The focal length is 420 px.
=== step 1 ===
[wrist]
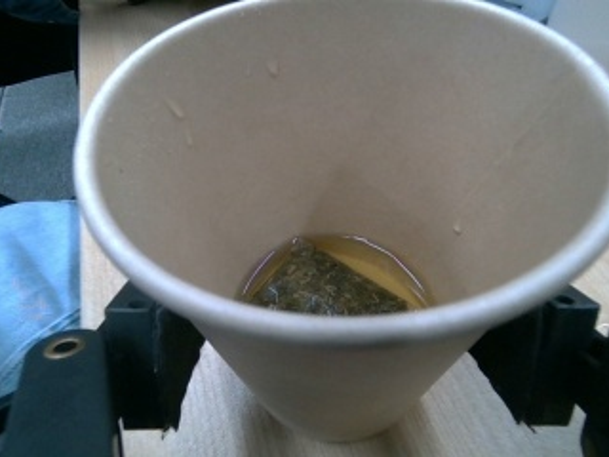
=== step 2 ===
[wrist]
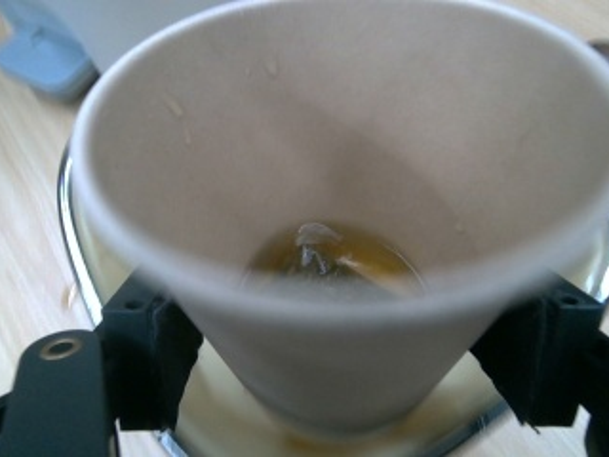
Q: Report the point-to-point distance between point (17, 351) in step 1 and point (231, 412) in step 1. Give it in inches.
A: 5 inches.
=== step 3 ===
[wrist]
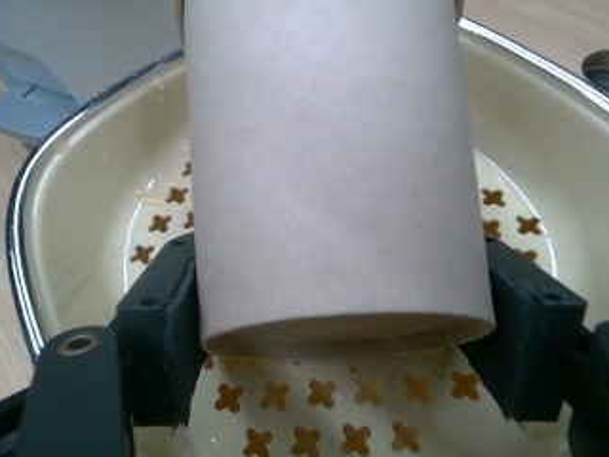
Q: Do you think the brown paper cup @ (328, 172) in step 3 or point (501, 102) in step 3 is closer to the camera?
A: The brown paper cup @ (328, 172) in step 3.
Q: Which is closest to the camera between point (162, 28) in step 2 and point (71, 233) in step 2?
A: Point (71, 233) in step 2.
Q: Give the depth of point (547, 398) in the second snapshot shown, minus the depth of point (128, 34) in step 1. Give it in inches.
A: -8 inches.
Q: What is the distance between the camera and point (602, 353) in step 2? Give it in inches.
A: 3 inches.
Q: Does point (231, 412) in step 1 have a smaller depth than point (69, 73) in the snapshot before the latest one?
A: Yes.
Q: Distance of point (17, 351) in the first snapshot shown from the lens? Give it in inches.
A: 7 inches.
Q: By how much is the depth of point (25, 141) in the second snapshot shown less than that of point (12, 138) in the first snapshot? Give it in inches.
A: 41 inches.
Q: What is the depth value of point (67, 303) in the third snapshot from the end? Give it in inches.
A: 8 inches.
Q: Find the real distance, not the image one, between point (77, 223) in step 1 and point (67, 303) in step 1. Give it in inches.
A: 3 inches.
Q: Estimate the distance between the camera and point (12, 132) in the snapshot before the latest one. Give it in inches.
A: 11 inches.
